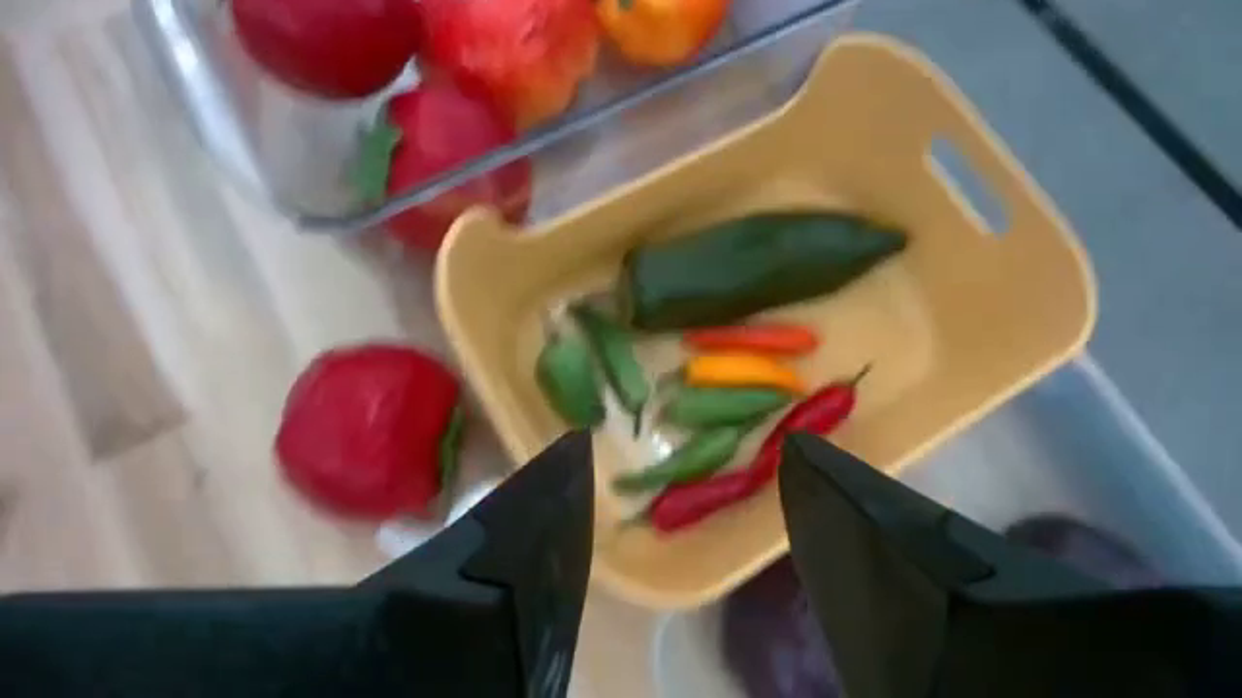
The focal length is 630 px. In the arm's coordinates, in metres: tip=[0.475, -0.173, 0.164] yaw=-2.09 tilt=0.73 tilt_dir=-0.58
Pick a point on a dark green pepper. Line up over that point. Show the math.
Dark green pepper: at (757, 266)
Going straight down, the gripper lands at: (638, 536)
Offset right in the picture: about 0.049 m
Offset up in the picture: about 0.108 m
Picture right, in the arm's axes = (cos(yaw), sin(yaw)) = (cos(-2.09), sin(-2.09)) = (-0.496, -0.868)
Picture up, in the arm's axes = (-sin(yaw), cos(yaw)) = (0.868, -0.496)
Move = offset right * picture right + offset up * picture up = 0.049 * (-0.496, -0.868) + 0.108 * (0.868, -0.496) = (0.069, -0.096) m
Target = tip + move = (0.475, -0.173) + (0.069, -0.096) = (0.544, -0.269) m
Distance to move = sqrt(0.069^2 + (-0.096)^2) = 0.118 m
Lined up already (within 0.02 m)? 0.118 >= 0.02, so no
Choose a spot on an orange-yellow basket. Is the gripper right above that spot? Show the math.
Orange-yellow basket: at (971, 291)
Going straight down, the gripper lands at: (638, 536)
Offset right in the picture: about 0.138 m
Offset up in the picture: about 0.096 m
Picture right, in the arm's axes = (cos(yaw), sin(yaw)) = (cos(-2.09), sin(-2.09)) = (-0.496, -0.868)
Picture up, in the arm's axes = (-sin(yaw), cos(yaw)) = (0.868, -0.496)
Move = offset right * picture right + offset up * picture up = 0.138 * (-0.496, -0.868) + 0.096 * (0.868, -0.496) = (0.015, -0.167) m
Target = tip + move = (0.475, -0.173) + (0.015, -0.167) = (0.490, -0.340) m
Distance to move = sqrt(0.015^2 + (-0.167)^2) = 0.168 m
Lined up (within 0.02 m)? 0.168 >= 0.02, so no
